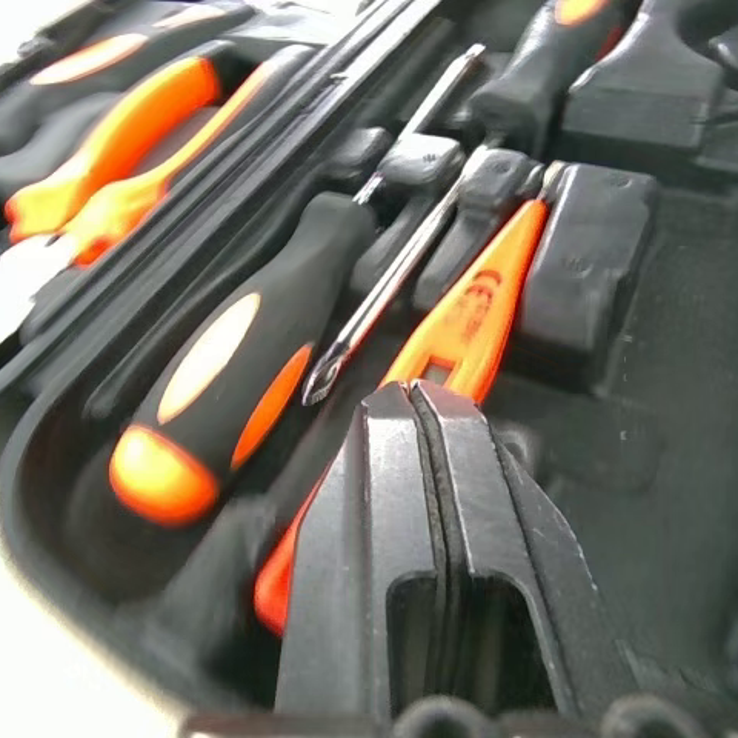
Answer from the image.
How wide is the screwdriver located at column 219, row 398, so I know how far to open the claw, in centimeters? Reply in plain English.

The screwdriver located at column 219, row 398 is approximately 2.3 centimeters in width.

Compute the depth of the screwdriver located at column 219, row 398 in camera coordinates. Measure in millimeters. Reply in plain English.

The distance from the camera to the screwdriver located at column 219, row 398 is 115 millimeters.

